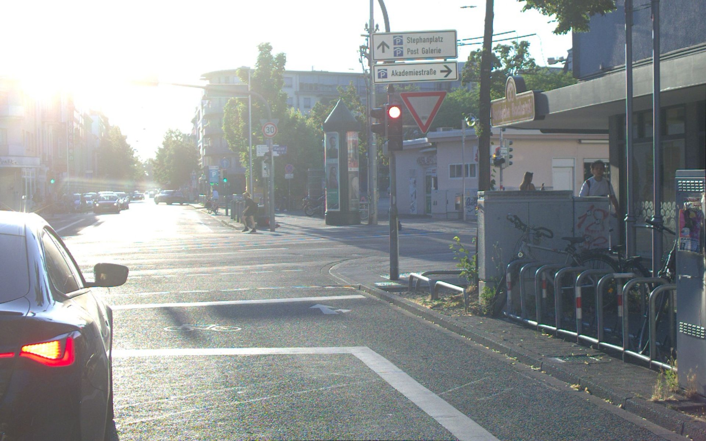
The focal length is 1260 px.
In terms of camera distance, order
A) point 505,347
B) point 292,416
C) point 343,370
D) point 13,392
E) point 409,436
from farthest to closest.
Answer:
point 505,347, point 343,370, point 292,416, point 409,436, point 13,392

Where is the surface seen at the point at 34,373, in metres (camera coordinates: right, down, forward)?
(-1.19, 0.59, 4.75)

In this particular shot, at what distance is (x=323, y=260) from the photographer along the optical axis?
2900cm

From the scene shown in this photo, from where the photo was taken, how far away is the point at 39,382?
4769 millimetres

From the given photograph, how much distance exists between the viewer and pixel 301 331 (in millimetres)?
14397

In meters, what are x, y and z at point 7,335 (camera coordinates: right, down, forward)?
(-1.28, 0.44, 4.71)

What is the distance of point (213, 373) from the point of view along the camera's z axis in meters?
11.0

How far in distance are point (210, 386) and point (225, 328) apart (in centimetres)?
440

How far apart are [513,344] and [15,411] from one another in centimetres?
850

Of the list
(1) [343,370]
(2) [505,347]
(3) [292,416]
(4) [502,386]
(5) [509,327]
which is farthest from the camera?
(5) [509,327]

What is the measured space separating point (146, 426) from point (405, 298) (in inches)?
397

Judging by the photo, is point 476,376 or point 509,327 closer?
point 476,376

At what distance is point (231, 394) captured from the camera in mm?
9781

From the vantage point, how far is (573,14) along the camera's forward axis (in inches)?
705

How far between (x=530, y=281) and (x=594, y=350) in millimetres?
2068

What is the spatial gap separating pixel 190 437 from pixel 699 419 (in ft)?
11.3

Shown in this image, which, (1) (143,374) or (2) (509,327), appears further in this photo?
(2) (509,327)

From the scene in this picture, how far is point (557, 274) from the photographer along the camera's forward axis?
14.9 m

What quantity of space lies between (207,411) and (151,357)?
309 cm

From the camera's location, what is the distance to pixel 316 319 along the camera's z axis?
15764 mm

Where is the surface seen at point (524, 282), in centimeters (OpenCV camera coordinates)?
(205, 78, 1483)

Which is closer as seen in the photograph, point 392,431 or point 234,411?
point 392,431

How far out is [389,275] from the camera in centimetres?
2329
